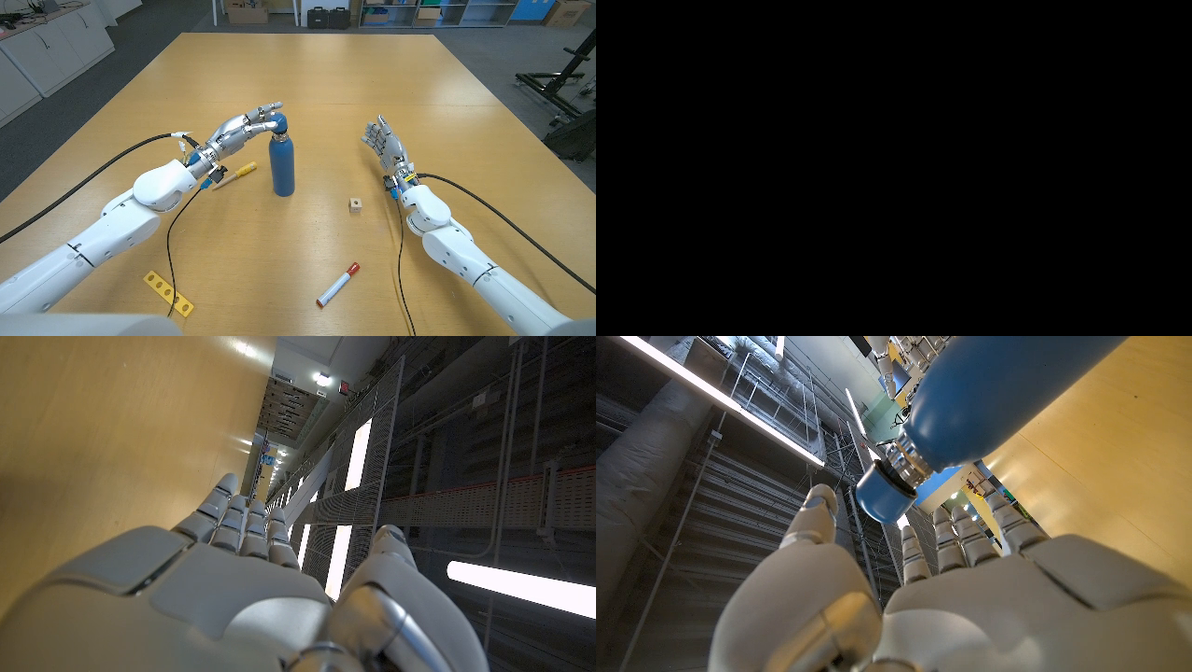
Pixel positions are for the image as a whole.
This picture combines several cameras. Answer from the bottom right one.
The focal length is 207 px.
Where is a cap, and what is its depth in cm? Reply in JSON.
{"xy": [880, 495], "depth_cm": 14.7}
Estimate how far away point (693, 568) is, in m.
2.171
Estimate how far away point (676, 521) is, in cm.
216.8
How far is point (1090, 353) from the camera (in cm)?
10.2
